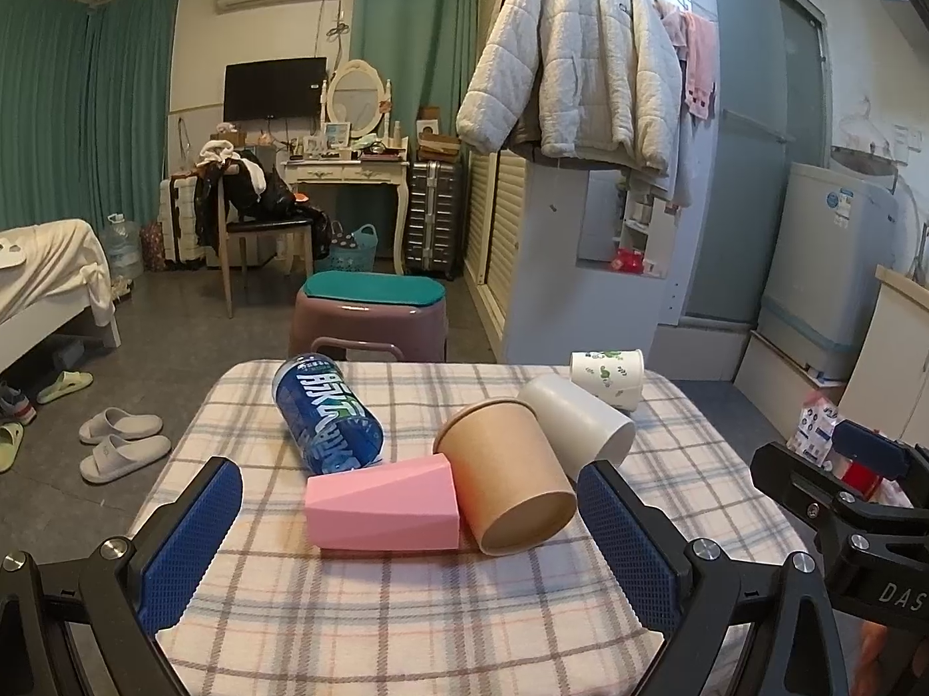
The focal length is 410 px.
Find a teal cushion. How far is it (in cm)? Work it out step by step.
Location: (373, 289)
Opposite edges: (305, 283), (444, 292)
Size in the image = sqrt((444 - 305)**2 + (292 - 283)**2) = 139 px
Real size ~ 31.1 cm
Depth = focal length * real size / size in the image = 410 * 31.1 / 139 = 91.7 cm
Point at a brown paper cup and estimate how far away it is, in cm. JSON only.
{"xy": [507, 480], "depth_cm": 24.6}
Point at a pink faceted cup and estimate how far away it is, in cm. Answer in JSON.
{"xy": [381, 506], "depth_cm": 24.1}
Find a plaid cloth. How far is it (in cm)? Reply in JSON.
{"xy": [397, 609], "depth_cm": 22.2}
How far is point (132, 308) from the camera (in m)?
1.910
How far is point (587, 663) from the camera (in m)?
0.177
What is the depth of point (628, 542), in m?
0.075
